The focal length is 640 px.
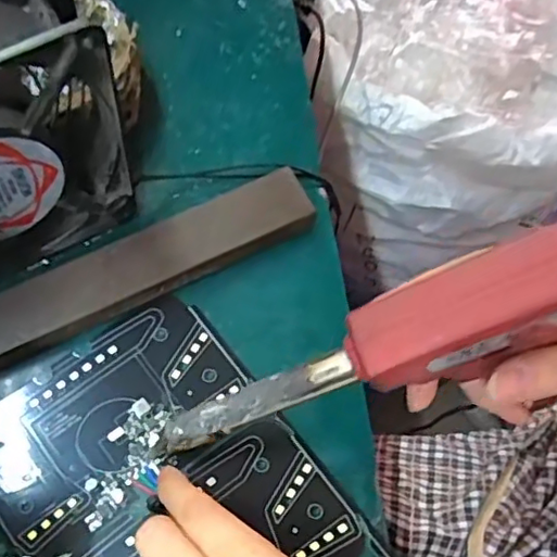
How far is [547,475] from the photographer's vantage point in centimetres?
40.0

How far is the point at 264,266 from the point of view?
328 millimetres

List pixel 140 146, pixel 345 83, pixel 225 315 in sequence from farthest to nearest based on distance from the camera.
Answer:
pixel 345 83
pixel 140 146
pixel 225 315

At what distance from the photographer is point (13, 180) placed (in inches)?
10.42

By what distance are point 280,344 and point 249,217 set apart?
6.5 centimetres

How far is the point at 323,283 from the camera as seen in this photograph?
328 mm

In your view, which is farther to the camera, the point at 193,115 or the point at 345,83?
the point at 345,83

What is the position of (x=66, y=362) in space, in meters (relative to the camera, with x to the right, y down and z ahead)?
(-0.102, 0.040, 0.296)

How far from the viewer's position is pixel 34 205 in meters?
0.283

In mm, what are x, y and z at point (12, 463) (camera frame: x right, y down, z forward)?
(-123, 85, 274)

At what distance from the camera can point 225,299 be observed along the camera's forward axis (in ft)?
1.048

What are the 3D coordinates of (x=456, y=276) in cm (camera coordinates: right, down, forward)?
(5.8, 0.1, 22.8)

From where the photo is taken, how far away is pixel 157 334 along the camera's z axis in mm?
308

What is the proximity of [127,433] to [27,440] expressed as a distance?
0.155 feet

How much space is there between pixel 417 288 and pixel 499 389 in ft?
0.165

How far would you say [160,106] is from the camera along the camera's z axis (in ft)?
1.196

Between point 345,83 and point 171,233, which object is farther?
point 345,83

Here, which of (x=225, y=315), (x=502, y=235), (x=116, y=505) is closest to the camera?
(x=116, y=505)

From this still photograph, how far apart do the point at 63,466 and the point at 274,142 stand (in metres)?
0.201

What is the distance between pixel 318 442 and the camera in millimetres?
296

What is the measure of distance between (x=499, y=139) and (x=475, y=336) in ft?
1.699

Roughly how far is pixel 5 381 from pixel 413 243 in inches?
23.39
